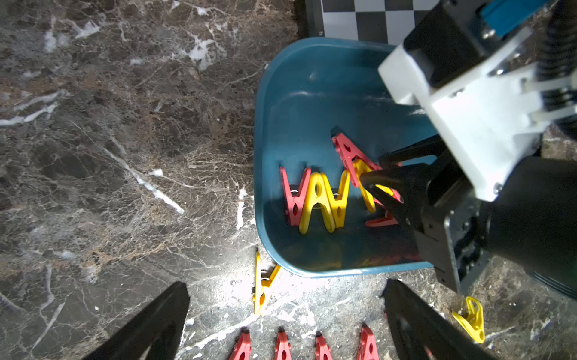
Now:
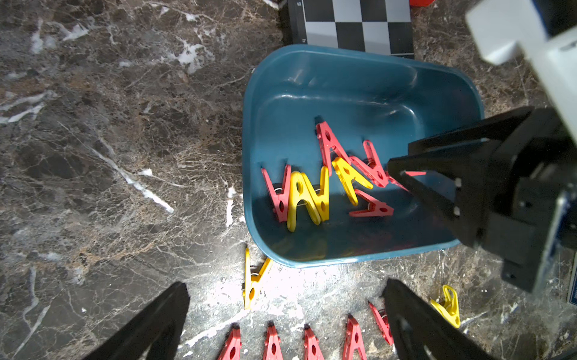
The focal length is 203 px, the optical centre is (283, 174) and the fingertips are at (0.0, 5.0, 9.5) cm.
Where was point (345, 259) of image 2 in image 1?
[361, 270]
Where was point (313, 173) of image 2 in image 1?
[334, 176]
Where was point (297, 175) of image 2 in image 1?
[317, 176]
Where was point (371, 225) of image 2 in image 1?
[389, 234]
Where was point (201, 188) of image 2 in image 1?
[211, 189]
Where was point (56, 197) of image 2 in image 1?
[70, 197]
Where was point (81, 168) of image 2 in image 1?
[93, 168]
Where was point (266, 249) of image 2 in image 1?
[275, 254]
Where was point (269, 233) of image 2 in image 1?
[280, 237]
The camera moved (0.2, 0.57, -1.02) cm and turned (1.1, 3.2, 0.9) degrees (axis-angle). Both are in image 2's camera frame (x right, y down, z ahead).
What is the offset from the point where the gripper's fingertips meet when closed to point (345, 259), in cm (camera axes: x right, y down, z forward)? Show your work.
Same point in image 1: (361, 270)
Lens distortion: small
Corrected for the turn = (361, 270) rotated by (-1.1, -3.2, -0.9) degrees = (350, 272)
Shift in y = 272 − 259 = 13 px
Pixels from centre = 272 − 174 = 98 px
Depth = (focal length × move down − pixels from centre × move ahead) / shift = (203 × 0.57 − 98 × (-1.02)) / 13 = (115.71 − (-99.96)) / 13 = 215.67 / 13 = 16.6 cm
Right of the camera ≈ 5.1 cm
Down from the camera ≈ 6.6 cm
From the fingertips = (right, down, depth) − fingertips = (5.1, 6.6, 16.6) − (0.0, 5.0, 9.5) = (5.1, 1.6, 7.1) cm
If I closed now, would that point be between the fingertips? no
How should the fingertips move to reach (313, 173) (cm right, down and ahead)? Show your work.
Same point in image 1: (334, 176)
Lens distortion: small
Corrected for the turn = (334, 176) rotated by (-1.1, -3.2, -0.9) degrees = (322, 179)
Shift in x = 322 − 313 = 9 px, too small to triangulate
Depth by eye ≈ 22.9 cm
Right of the camera = (x − centre x) × depth / focal length = (313 − 283) × 22.9 / 203 = 3.4 cm
Down from the camera = (y − centre y) × depth / focal length = (173 − 174) × 22.9 / 203 = -0.1 cm
From the fingertips = (right, down, depth) − fingertips = (3.4, -0.1, 22.9) − (0.0, 5.0, 9.5) = (3.4, -5.1, 13.4) cm
If I closed now, would that point be between the fingertips? no
